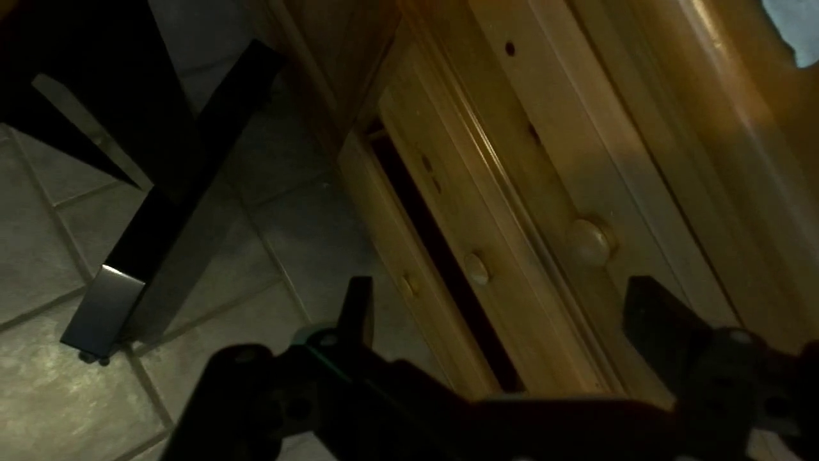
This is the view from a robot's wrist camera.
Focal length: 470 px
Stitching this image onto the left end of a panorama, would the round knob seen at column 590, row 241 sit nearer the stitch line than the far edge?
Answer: yes
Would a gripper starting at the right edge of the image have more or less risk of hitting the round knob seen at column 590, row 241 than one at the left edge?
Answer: more
